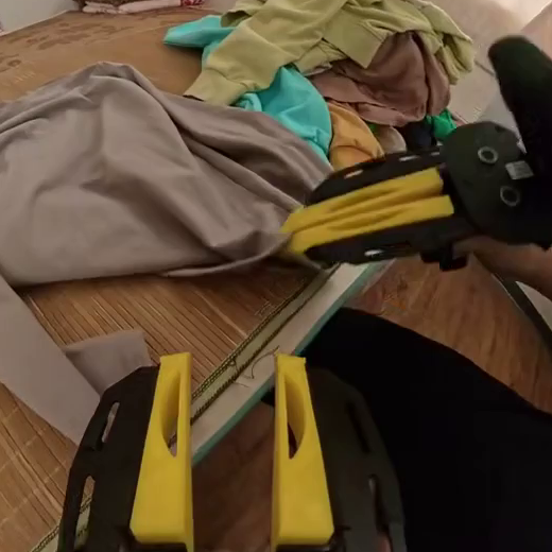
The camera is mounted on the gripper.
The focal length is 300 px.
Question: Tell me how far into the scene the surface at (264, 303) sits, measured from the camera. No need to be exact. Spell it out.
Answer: nine inches

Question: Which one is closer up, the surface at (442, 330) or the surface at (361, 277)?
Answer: the surface at (361, 277)

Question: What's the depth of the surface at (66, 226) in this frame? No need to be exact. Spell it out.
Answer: eight inches

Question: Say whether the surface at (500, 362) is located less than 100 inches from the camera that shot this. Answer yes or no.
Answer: yes

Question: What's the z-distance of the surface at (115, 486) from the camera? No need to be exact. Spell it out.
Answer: two inches

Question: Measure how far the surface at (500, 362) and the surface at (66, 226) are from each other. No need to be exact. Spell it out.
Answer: sixty-one inches

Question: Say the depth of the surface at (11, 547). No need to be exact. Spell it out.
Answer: three inches

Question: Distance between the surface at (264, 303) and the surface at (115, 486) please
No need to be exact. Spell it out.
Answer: seven inches

